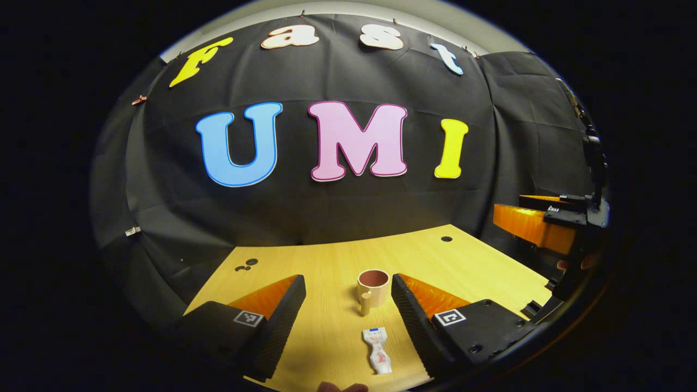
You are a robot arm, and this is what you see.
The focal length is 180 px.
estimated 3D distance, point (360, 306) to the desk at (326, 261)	25 cm
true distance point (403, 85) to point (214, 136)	72 cm
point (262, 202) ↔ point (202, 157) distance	32 cm
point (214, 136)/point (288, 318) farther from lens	point (214, 136)
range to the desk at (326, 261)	59 cm
